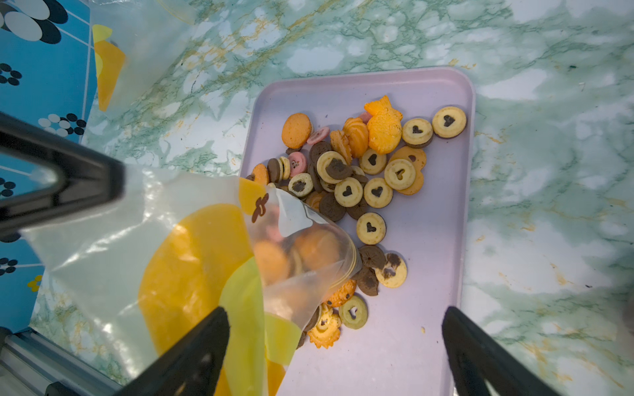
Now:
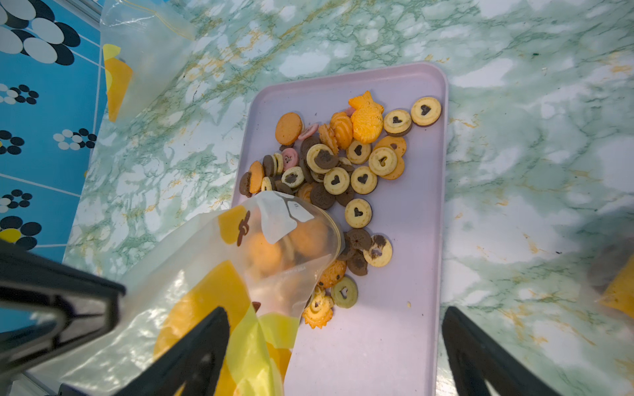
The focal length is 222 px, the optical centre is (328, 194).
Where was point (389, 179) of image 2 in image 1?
[406, 193]
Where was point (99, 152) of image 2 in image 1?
[88, 140]
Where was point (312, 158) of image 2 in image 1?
[324, 167]
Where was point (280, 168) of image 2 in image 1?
[286, 174]
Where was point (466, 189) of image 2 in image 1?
[489, 210]
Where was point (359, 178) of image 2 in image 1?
[373, 191]
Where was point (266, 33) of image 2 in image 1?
[273, 22]
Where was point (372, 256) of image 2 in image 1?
[385, 276]
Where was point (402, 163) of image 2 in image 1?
[421, 177]
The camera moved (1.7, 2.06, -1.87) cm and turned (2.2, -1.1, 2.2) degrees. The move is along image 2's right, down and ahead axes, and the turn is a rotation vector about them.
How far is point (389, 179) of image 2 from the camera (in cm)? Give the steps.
Same point in image 1: (406, 193)
Lens distortion: small
Corrected for the turn = (406, 193) rotated by (-2.2, 1.1, -2.2) degrees = (411, 198)
Disparity in x = 411 - 389 = 22 px
Pixels from centre = 411 - 328 = 83 px
Depth = (focal length · move right - pixels from centre · move ahead) / disparity = (222 · 1.7 - 83 · (-1.87)) / 22 = (377.4 - (-155.21)) / 22 = 532.61 / 22 = 24.2 cm
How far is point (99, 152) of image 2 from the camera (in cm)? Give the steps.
Same point in image 1: (88, 140)
Lens distortion: small
Corrected for the turn = (88, 140) rotated by (-2.2, 1.1, -2.2) degrees = (97, 159)
Disparity in y = 159 - 152 = 7 px, too small to triangulate
Depth ≈ 50.5 cm
